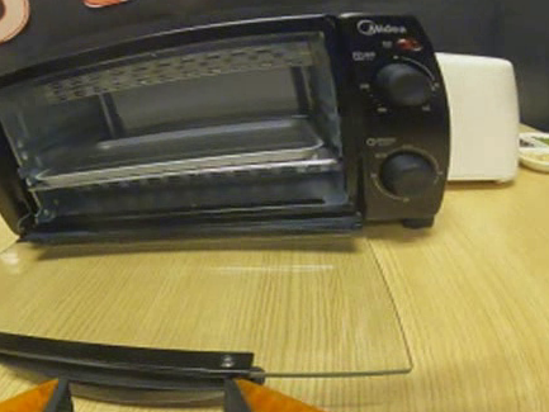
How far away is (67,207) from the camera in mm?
313

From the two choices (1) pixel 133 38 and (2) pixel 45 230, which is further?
(2) pixel 45 230

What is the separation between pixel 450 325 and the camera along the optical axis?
7.79 inches

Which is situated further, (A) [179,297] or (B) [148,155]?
(B) [148,155]

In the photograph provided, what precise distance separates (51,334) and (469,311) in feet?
0.807

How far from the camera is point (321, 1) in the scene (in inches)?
28.66

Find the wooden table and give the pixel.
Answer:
(545, 330)

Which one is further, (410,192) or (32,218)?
(32,218)

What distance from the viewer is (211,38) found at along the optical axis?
0.230 metres

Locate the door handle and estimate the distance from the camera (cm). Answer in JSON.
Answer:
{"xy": [114, 355], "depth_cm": 14.9}

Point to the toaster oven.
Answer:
(203, 127)

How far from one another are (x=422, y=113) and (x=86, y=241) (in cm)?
26.8

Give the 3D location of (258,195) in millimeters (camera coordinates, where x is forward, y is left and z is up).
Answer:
(293, 11, 8)

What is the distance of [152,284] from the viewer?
264mm

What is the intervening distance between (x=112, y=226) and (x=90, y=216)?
28mm

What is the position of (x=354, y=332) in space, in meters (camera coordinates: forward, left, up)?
(0.202, -0.044, -0.072)

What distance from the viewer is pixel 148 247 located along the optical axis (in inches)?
12.38

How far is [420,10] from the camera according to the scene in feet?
2.355

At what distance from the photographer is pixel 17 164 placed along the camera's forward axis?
0.955 feet

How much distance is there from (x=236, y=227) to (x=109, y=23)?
74.1 cm
